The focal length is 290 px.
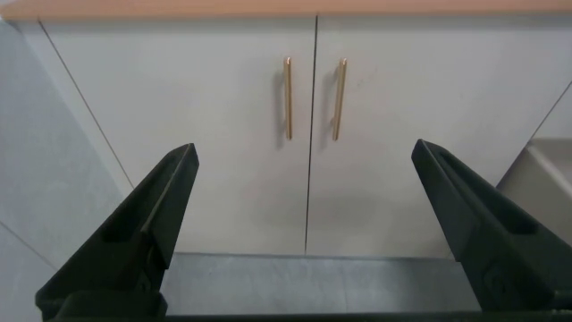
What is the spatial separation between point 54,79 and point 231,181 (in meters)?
0.333

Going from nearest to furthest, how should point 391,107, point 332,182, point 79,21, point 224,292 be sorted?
point 79,21, point 391,107, point 332,182, point 224,292

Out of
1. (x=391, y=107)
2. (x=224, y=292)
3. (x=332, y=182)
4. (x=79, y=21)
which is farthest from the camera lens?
(x=224, y=292)

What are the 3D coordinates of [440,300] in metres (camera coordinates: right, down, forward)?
(0.443, 0.391, 0.834)

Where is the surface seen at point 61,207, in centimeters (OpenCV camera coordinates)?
(-38.2, 7.8, 50.4)

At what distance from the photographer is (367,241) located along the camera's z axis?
0.767 meters

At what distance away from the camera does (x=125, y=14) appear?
381mm

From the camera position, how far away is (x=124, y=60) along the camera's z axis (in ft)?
1.412

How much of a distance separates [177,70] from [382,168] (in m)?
0.406

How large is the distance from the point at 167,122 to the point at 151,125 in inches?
1.18

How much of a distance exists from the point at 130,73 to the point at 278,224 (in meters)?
0.446

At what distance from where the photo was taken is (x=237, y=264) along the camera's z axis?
91.4 centimetres

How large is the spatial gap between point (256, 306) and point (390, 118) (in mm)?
638

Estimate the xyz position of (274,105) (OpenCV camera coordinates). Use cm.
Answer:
(-1.5, -9.3, 47.9)

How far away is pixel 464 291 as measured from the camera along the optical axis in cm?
84.9

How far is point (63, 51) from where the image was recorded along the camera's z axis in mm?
423

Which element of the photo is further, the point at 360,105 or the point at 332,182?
the point at 332,182

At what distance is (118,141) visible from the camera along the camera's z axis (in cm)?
53.9

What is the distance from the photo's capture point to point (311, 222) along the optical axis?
70.7 centimetres

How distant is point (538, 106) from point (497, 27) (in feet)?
0.593

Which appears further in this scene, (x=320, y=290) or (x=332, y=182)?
(x=320, y=290)

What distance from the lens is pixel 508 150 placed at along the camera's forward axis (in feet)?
1.786

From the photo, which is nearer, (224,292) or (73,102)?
(73,102)
